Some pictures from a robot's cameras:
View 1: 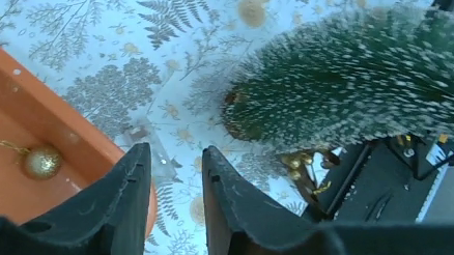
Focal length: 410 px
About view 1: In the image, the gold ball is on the left.
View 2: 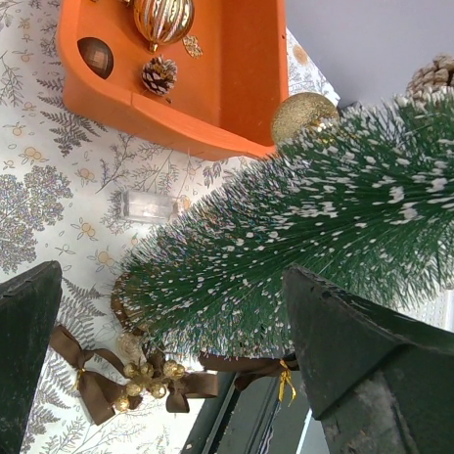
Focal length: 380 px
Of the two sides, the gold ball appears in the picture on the right.
